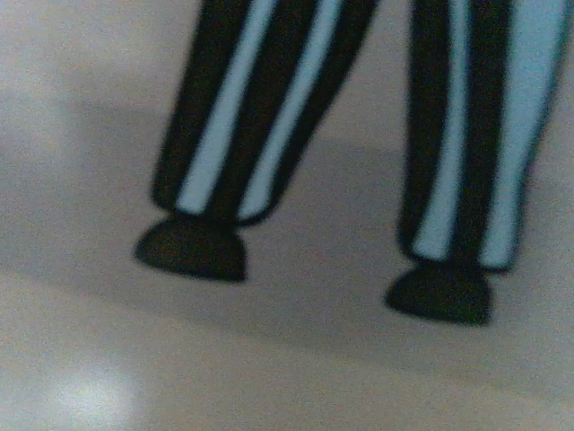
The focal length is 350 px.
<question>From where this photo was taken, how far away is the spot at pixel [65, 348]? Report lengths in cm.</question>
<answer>I'd say 11 cm.</answer>
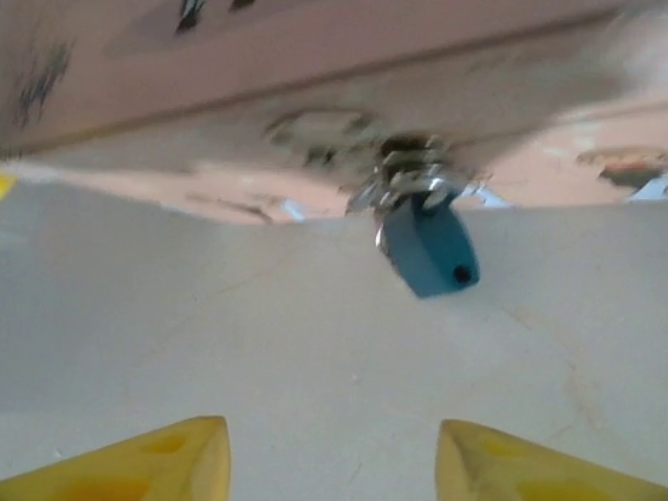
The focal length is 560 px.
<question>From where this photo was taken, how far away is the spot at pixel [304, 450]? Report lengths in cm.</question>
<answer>I'd say 18 cm.</answer>
